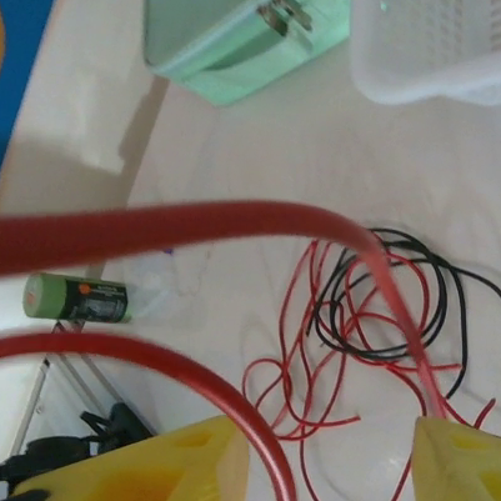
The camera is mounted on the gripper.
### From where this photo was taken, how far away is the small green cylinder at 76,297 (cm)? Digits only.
52.7

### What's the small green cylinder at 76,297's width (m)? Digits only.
0.048

